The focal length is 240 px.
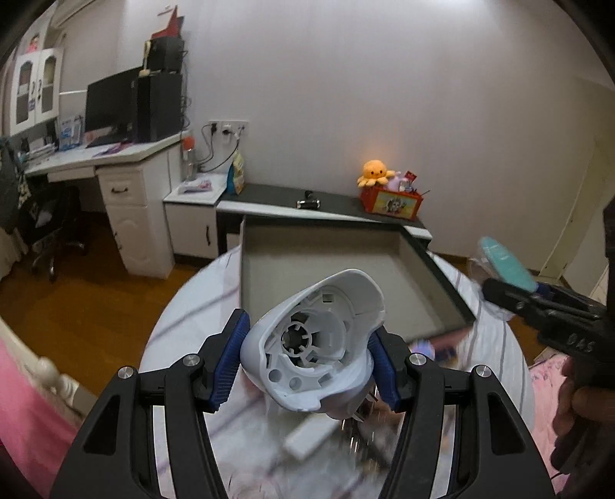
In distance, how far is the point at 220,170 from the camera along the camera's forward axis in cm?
135.7

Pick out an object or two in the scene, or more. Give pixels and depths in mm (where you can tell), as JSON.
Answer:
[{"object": "case", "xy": [507, 264]}, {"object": "white shell", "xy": [308, 342], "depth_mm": 107}, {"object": "box", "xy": [307, 256], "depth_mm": 379}, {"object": "bed", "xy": [185, 307], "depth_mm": 265}]

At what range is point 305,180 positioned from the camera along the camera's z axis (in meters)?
1.414

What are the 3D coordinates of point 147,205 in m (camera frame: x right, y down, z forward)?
(-0.728, -0.224, 0.936)

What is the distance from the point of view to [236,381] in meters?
0.204

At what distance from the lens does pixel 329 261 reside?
0.377 m

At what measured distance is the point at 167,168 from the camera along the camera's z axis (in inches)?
41.51

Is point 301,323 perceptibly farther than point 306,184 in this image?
No

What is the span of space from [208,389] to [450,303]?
0.324 meters

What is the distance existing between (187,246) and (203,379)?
1341 millimetres

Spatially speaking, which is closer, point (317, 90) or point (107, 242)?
point (317, 90)

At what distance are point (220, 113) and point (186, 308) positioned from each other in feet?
4.257

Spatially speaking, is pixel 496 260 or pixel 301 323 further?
pixel 496 260

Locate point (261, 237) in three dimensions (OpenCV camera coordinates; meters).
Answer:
(-0.064, -0.024, 0.367)

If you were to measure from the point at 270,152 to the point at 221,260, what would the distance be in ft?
3.736

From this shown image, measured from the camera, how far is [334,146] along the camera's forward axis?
1.287 meters

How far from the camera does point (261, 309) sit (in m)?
0.282

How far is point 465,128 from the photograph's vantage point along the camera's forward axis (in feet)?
3.728
